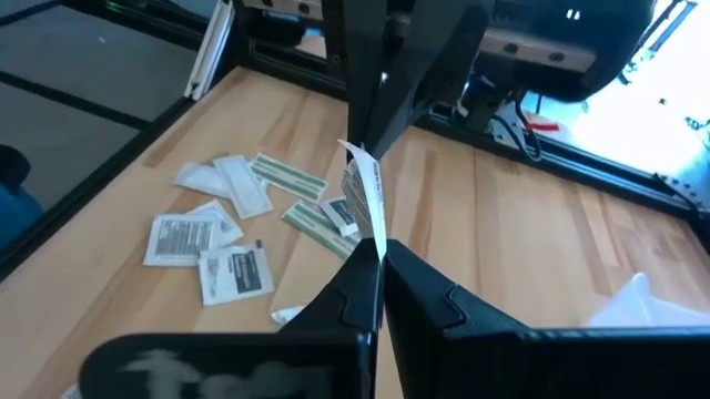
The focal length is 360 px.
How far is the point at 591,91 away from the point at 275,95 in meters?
0.410

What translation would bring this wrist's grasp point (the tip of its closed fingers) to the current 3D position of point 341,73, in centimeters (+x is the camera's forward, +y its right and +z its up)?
(7.7, -1.7, 8.2)

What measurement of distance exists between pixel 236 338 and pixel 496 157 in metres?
0.553

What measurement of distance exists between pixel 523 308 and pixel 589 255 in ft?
0.492

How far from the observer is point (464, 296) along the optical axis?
0.070 m

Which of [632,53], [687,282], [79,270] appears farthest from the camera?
[687,282]

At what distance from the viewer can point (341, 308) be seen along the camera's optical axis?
0.215 ft

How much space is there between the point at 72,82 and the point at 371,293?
2021 mm

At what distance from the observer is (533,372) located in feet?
0.119

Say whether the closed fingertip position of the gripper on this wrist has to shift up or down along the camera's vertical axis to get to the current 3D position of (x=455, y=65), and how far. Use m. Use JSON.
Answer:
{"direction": "up", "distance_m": 0.077}

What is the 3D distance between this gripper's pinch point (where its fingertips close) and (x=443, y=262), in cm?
28.2

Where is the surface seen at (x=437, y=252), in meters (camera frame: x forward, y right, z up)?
(0.382, 0.089, -0.058)

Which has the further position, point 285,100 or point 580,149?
point 580,149

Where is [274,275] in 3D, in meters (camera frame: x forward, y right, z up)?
(0.316, -0.069, -0.068)

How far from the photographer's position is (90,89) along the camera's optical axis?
61.88 inches

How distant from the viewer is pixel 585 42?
6.14 inches

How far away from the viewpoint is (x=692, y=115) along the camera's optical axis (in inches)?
134.09

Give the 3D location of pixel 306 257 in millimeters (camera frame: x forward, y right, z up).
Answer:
(337, -43, -56)

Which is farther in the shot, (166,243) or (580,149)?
(580,149)

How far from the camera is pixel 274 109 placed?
48.0 cm

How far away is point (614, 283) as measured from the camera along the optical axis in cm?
41.6

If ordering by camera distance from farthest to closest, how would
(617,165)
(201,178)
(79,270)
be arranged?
(617,165) > (201,178) > (79,270)

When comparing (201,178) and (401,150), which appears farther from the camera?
(401,150)

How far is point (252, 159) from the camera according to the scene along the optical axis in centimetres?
40.5

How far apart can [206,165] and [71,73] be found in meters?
1.746

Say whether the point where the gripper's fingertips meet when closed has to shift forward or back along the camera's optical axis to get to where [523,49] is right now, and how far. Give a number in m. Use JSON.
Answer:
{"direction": "forward", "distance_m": 0.051}

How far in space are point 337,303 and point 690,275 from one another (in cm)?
59.2
